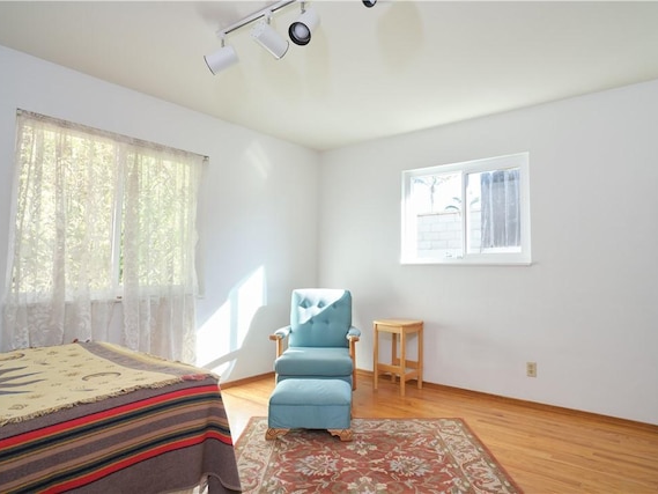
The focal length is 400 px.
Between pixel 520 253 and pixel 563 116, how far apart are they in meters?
1.21

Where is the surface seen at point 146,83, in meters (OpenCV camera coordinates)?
(-1.43, -1.28, 3.19)

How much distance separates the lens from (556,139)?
10.9ft

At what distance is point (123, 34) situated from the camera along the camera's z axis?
2.50 metres

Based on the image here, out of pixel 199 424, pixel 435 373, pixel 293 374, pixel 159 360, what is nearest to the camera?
pixel 199 424

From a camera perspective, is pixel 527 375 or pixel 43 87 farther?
pixel 527 375

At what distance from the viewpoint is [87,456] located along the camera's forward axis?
140cm

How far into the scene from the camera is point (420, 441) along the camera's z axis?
267cm

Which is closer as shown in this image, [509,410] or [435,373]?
[509,410]

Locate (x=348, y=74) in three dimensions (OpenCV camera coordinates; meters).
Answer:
(0.15, -1.27, 2.94)

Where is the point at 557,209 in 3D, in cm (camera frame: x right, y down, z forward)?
(193, -31, 331)

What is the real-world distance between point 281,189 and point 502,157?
2.35 m

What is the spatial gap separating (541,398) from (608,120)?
7.59 ft

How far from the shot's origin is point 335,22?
2.32m

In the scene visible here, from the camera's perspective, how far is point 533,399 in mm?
3356

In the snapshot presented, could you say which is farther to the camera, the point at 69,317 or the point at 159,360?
the point at 69,317

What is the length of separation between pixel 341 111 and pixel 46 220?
2.46m

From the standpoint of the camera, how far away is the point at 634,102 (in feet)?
9.80

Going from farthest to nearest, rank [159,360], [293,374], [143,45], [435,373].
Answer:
[435,373], [293,374], [143,45], [159,360]

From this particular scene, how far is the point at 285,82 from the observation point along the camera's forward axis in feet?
10.2

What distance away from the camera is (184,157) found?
364 centimetres

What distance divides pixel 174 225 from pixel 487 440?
2.98m

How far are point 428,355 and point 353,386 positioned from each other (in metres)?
0.83
